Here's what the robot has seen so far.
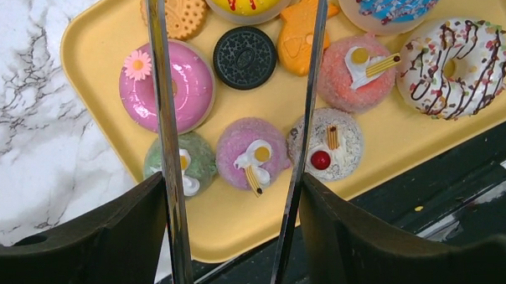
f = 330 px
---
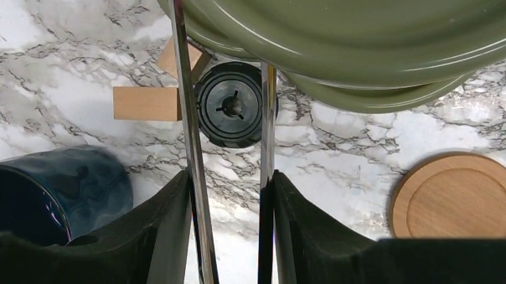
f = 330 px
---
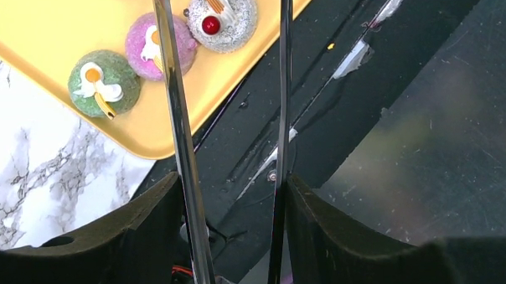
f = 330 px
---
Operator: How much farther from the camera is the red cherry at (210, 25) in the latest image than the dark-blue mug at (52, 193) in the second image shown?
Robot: 51 mm
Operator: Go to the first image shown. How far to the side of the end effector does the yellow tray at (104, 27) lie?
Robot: 103 mm left
